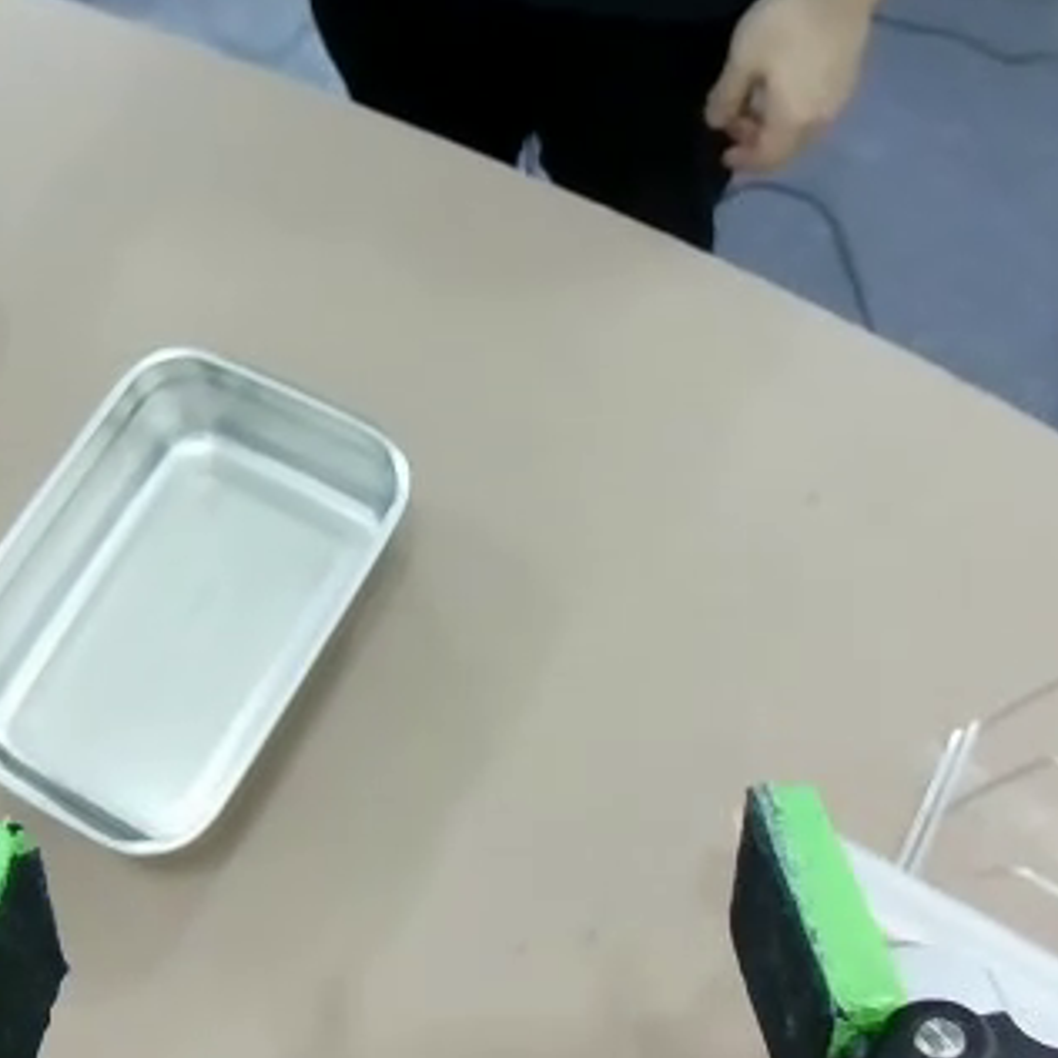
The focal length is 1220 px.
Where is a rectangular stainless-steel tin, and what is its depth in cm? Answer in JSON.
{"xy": [128, 644], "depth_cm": 49.1}
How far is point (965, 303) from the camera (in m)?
1.635
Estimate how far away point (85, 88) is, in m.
0.627
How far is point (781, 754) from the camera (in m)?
0.458
